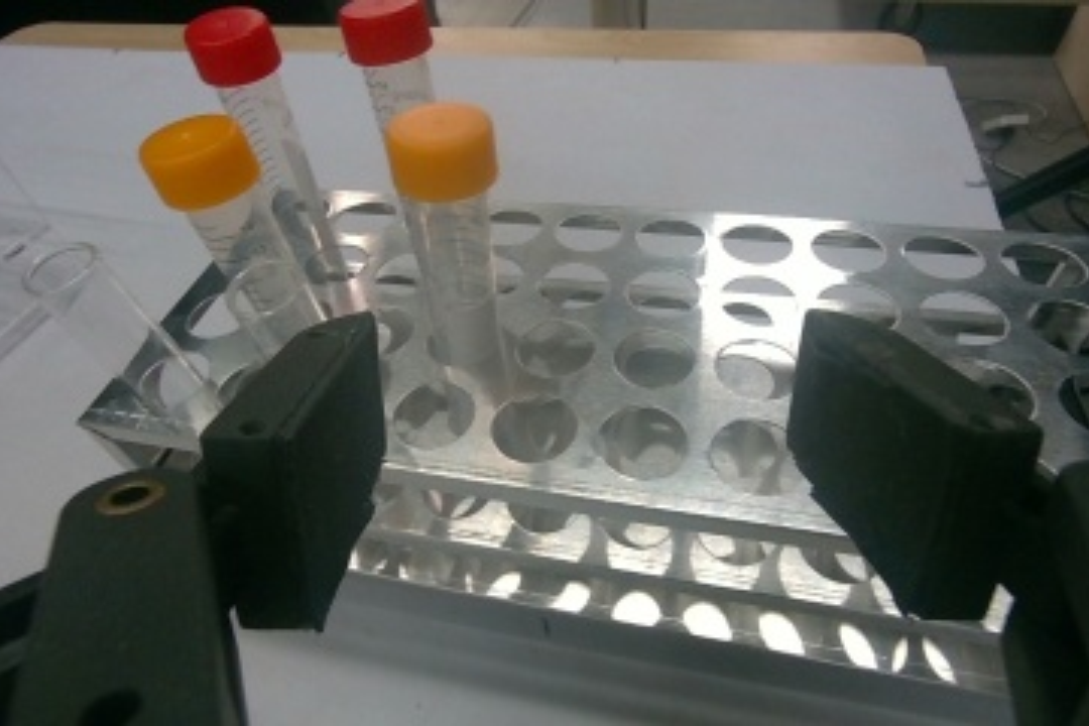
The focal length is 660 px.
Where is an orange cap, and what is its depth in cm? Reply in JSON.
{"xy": [201, 164], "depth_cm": 12.8}
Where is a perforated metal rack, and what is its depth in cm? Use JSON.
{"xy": [591, 494], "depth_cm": 12.9}
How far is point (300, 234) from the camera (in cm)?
19.8
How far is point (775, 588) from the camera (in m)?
0.141
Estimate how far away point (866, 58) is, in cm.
44.3
